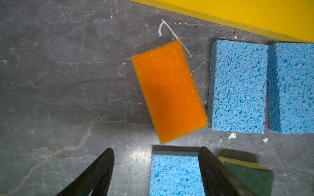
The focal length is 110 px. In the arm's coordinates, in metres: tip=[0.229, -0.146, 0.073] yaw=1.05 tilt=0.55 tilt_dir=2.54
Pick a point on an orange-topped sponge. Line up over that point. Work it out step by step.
Orange-topped sponge: pixel (169, 91)
Where the gripper would land: (153, 134)
Offset right in the picture ≈ 0.020 m
Offset up in the picture ≈ 0.057 m
Picture right, in the arm's axes = (cos(yaw), sin(yaw)) = (cos(1.05), sin(1.05)) = (0.498, 0.867)
Picture up, in the arm's axes = (-sin(yaw), cos(yaw)) = (-0.867, 0.498)
Move = offset right × picture right + offset up × picture up = 0.020 × (0.498, 0.867) + 0.057 × (-0.867, 0.498) = (-0.039, 0.046) m
New position = tip + move = (0.229, -0.146) + (-0.039, 0.046) = (0.190, -0.100) m
Length of the move = √((-0.039)² + 0.046²) = 0.060 m
Lined up already (within 0.02 m)? 0.060 ≥ 0.02, so no
